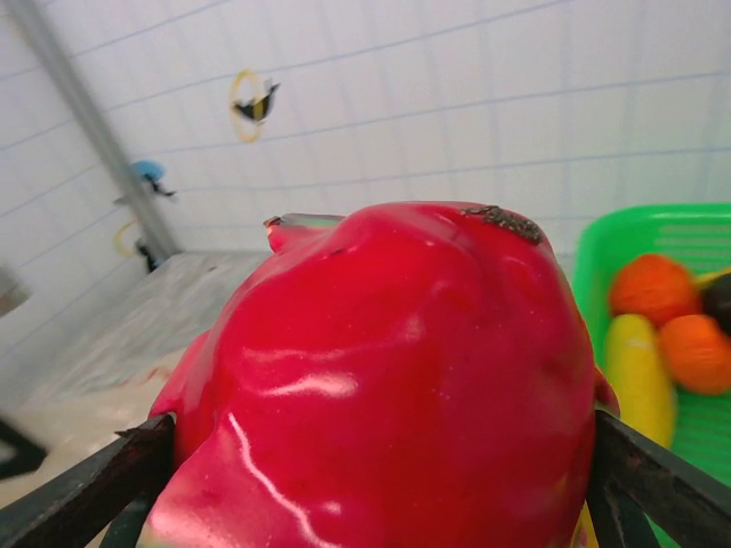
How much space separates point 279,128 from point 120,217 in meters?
0.411

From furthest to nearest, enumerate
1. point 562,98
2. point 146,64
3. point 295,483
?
point 146,64
point 562,98
point 295,483

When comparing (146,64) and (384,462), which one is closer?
(384,462)

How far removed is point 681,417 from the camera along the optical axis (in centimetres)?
34.2

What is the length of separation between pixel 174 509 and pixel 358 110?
0.579 meters

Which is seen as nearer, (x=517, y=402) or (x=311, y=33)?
(x=517, y=402)

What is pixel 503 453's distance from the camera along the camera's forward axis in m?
0.070

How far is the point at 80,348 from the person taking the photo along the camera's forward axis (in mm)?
687

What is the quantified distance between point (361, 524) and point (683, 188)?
558mm

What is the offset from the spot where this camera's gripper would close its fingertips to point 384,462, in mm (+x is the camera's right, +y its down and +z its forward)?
(0, -7, -29)

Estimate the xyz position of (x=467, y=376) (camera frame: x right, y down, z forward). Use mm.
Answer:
(16, 16, 71)

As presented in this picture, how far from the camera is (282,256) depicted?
93mm

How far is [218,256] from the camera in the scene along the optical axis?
827 millimetres

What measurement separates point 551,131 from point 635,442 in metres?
0.498

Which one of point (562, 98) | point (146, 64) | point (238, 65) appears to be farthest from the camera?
point (146, 64)

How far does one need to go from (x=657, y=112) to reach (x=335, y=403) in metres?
0.521

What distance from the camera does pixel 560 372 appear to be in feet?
0.261

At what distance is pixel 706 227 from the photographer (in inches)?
15.82

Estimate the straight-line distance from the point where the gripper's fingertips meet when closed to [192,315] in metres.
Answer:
0.646

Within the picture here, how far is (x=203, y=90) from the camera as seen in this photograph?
67.1 centimetres

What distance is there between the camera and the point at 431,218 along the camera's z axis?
86 mm

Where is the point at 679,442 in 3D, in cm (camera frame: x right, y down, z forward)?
(23.0, 12.5, 32.8)

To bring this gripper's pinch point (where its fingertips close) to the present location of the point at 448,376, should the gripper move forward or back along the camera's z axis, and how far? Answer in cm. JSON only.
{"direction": "back", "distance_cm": 2.5}

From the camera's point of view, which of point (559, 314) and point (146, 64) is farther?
point (146, 64)

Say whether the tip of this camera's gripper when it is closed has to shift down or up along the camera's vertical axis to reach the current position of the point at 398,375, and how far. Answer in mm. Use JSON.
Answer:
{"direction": "up", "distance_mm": 19}

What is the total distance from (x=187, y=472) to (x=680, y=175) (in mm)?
563

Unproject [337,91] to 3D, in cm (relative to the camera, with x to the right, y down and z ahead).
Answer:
(-4.2, -24.0, 58.4)
